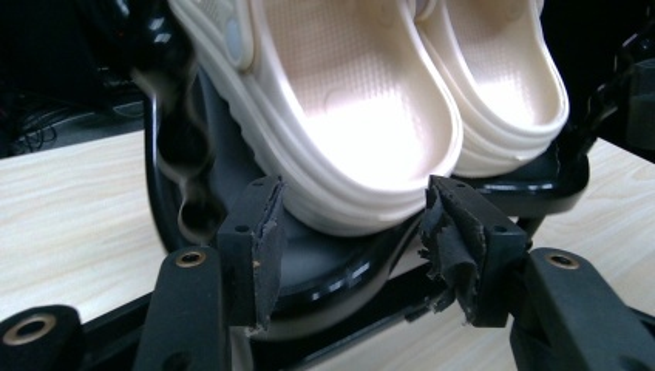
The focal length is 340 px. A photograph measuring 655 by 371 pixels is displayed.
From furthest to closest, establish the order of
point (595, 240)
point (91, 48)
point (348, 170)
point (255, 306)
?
point (91, 48) → point (595, 240) → point (348, 170) → point (255, 306)

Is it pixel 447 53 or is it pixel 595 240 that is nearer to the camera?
pixel 447 53

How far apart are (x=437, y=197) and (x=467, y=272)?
2.4 centimetres

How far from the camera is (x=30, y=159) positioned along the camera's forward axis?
0.367m

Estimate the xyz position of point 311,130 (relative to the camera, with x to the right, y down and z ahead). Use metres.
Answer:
(-0.007, -0.022, 0.135)

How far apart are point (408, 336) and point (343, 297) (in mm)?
123

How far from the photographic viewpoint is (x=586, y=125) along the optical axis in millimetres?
222

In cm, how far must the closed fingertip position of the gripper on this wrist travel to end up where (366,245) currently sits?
4.7

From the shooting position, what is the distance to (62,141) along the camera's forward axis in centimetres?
138.0

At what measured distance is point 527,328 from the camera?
0.222ft

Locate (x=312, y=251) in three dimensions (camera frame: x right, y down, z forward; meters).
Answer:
(-0.007, 0.030, 0.155)

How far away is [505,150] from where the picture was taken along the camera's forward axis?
17.9 cm

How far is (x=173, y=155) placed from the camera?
0.095 meters

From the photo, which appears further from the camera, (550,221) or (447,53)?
(550,221)

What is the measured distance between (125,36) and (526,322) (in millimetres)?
106

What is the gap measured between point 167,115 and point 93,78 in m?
1.651

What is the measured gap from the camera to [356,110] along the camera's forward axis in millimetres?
166

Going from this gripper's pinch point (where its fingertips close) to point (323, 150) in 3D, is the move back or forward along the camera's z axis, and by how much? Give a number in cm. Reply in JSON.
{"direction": "forward", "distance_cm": 2.1}

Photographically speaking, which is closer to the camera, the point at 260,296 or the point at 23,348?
the point at 23,348

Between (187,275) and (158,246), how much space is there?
10.03 inches

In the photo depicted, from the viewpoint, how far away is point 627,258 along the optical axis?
303 mm

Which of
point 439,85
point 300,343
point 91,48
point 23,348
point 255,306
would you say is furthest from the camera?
point 91,48

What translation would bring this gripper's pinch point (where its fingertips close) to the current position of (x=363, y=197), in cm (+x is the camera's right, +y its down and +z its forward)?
(0.5, -0.3, 2.5)

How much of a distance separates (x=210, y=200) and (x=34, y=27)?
165.0 cm

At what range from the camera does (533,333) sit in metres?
0.066

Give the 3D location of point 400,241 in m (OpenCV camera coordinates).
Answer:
(0.035, 0.027, 0.159)

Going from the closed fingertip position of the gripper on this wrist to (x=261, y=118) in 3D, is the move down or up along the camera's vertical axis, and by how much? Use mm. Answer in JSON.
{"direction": "up", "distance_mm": 37}
